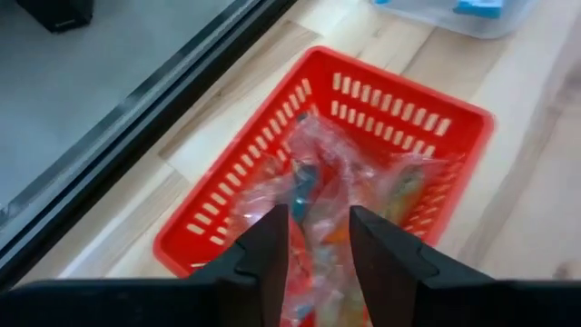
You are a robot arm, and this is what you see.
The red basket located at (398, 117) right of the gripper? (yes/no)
Yes
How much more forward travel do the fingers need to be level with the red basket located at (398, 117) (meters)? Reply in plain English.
The forward distance from the fingertips along the gripper's axis to the red basket located at (398, 117) is 0.08 m.
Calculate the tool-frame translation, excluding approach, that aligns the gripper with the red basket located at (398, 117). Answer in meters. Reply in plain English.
The sideways and vertical offset from the gripper's axis to the red basket located at (398, 117) is 0.05 m right and 0.02 m up.
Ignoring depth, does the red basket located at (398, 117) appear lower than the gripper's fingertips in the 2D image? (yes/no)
No.
